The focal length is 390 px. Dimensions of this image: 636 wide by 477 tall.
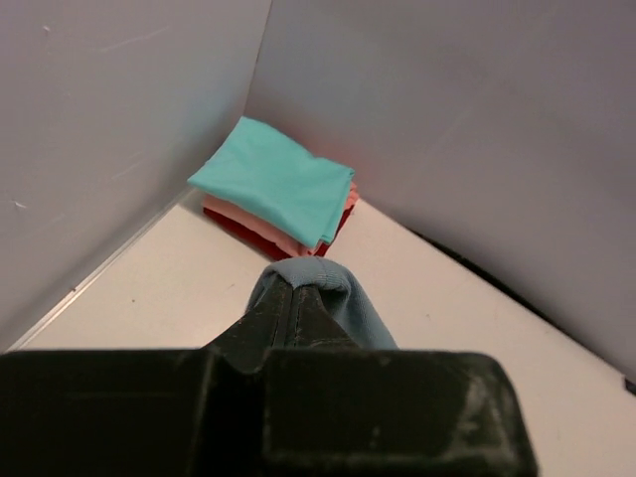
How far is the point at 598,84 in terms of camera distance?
553 millimetres

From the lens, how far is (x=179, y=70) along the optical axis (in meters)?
0.523

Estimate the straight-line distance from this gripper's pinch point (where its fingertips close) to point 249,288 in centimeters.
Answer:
52.2

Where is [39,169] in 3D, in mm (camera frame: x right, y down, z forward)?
(-279, -75, 397)

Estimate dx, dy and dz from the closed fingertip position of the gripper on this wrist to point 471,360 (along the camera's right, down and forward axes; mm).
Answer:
(20, -6, -115)

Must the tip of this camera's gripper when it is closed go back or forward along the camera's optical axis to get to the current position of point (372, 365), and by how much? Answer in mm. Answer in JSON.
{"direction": "back", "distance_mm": 116}

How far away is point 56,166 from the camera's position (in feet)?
1.367

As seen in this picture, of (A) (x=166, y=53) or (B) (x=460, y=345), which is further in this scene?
(B) (x=460, y=345)

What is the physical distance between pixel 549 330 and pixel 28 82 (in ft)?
3.224

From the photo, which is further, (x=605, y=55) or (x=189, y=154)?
(x=189, y=154)

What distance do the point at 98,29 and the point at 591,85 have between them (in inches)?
25.09

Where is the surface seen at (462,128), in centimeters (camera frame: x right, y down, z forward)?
(26.7, -20.0, 68.3)

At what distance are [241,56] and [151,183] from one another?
0.878 ft

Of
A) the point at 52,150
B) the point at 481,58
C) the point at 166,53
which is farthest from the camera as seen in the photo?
the point at 481,58

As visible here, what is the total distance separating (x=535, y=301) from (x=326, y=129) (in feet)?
1.967

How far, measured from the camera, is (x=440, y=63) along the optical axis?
0.622 m

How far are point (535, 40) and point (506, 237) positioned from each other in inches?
14.96

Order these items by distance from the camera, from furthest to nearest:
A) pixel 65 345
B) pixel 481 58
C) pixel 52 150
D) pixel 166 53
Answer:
pixel 481 58, pixel 65 345, pixel 166 53, pixel 52 150

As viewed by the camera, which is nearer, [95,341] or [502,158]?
[95,341]

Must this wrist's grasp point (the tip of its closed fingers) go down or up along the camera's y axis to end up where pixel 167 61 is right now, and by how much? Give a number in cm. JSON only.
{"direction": "up", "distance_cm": 24.5}

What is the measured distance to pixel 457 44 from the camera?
1.945 feet

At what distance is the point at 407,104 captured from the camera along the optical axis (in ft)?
2.267

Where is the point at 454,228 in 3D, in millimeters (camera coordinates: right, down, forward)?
(311, -31, 840)

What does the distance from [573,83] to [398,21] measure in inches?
10.83

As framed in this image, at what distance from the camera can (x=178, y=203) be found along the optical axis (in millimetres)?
698

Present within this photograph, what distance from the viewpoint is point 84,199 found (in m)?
0.498

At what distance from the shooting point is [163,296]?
1.975 feet
